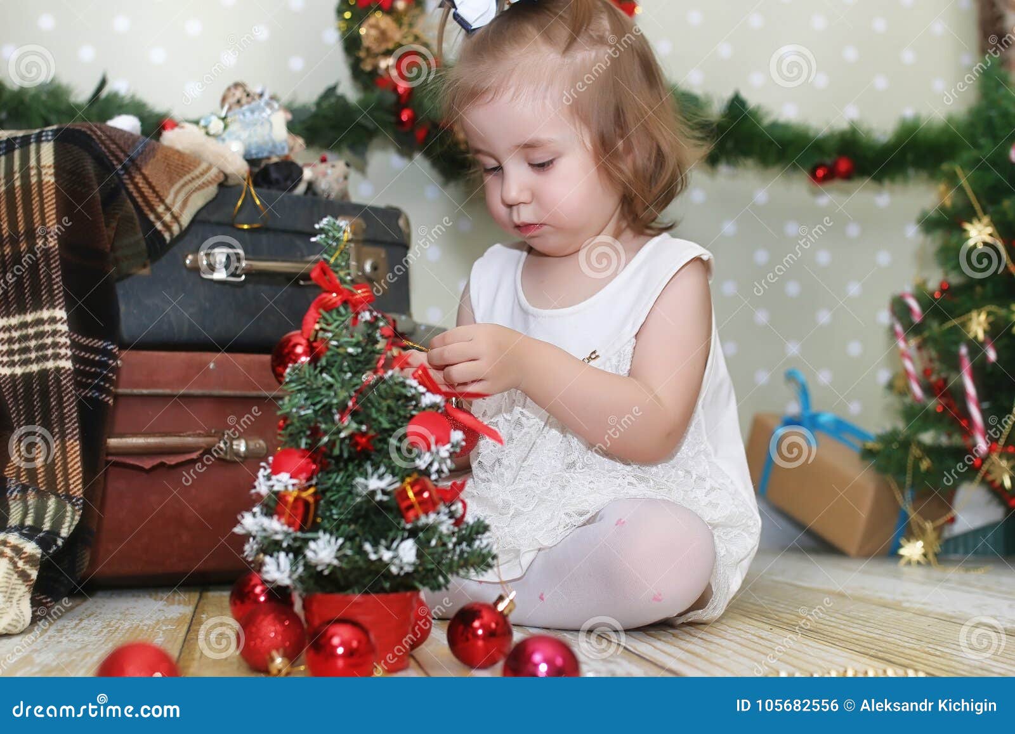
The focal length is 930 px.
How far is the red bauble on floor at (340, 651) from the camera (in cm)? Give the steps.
Endpoints: (305, 650), (375, 650)
True size: about 4.9 cm
Apparent size = 375 - 305 = 70 px
Distance from the camera = focal length * true size / apparent size = 930 * 4.9 / 70 = 65.1 cm
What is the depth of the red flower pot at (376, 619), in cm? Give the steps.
Endpoints: (304, 620), (414, 620)
True size: about 8.6 cm
Apparent size = 414 - 304 = 110 px
Distance from the camera = focal length * true size / apparent size = 930 * 8.6 / 110 = 72.7 cm
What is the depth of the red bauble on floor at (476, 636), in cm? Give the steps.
Endpoints: (479, 601), (479, 669)
True size: about 5.4 cm
Apparent size = 669 - 601 = 68 px
Distance from the camera = focal length * true size / apparent size = 930 * 5.4 / 68 = 73.9 cm
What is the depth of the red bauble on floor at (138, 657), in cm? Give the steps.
Endpoints: (95, 671), (179, 670)
True size: about 5.8 cm
Apparent size = sqrt((179 - 95)^2 + (671 - 670)^2) = 84 px
Distance from the camera = focal length * true size / apparent size = 930 * 5.8 / 84 = 64.2 cm
